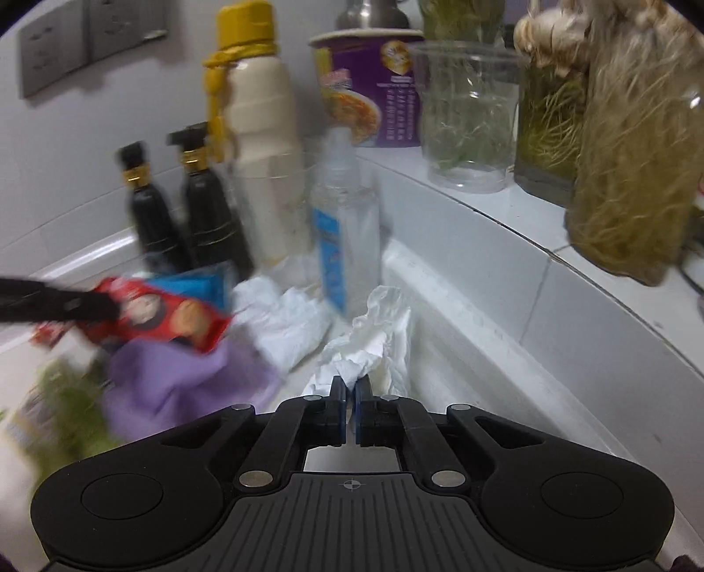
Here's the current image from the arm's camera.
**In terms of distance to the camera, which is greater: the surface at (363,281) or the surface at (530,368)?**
That's the surface at (363,281).

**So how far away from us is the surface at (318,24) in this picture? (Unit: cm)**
Looks like 24.6cm.

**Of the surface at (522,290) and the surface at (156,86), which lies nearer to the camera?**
The nearer one is the surface at (522,290).

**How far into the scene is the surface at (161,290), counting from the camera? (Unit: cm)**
About 17.8cm.

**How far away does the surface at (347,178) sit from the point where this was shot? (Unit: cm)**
The surface at (347,178) sits about 18.9cm away.

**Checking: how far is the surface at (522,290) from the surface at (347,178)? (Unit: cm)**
approx 11.9cm

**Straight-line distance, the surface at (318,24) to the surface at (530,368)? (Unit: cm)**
roughly 35.8cm

